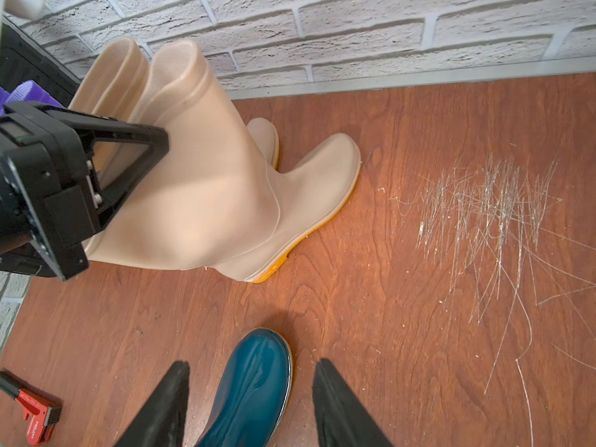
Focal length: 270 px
Does the point at column 365, row 150 sit beyond the 20 centimetres mark from the camera? Return a boolean.
true
Taking the point at column 305, row 388 as the reference, how far behind it is the point at column 460, row 104 in depth? No need to be exact. Use a full sentence.
The point at column 460, row 104 sits deeper in the scene than the point at column 305, row 388, by 6 centimetres.
does the point at column 327, row 39 sit closer to the lens than the point at column 527, row 388 does
Return a boolean.
false
Report the depth value at the point at column 351, row 181. No need to be exact. Use a full sentence.
The camera is separated from the point at column 351, row 181 by 38 centimetres.
how far away is the point at column 349, row 122 from the camera in this shot
No need to be exact. Use a full sentence.
Seen from the camera, the point at column 349, row 122 lies at a depth of 43 centimetres.
